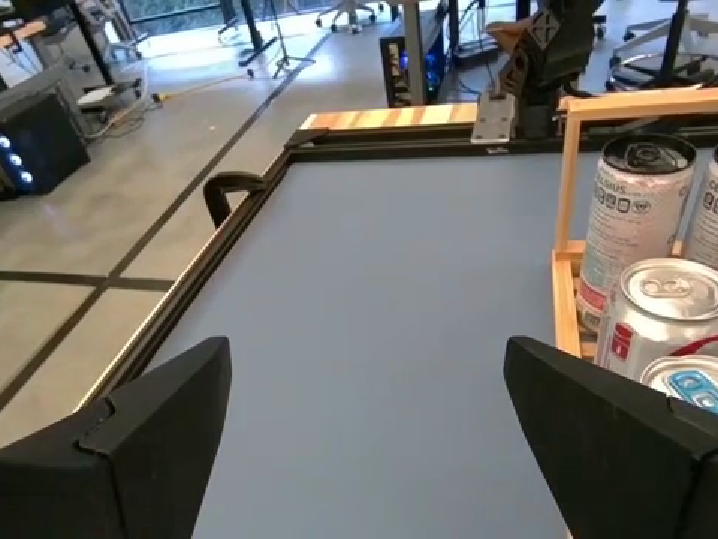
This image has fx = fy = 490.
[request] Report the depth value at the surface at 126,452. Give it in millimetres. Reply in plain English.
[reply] Estimated at 60 mm.
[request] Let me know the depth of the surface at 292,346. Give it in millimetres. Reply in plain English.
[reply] 488 mm from the camera.
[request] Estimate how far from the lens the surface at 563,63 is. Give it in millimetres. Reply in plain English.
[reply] That's 631 mm.
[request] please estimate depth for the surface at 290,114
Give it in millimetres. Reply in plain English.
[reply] The depth is 3026 mm.
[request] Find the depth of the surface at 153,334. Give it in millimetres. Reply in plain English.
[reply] Its depth is about 518 mm.
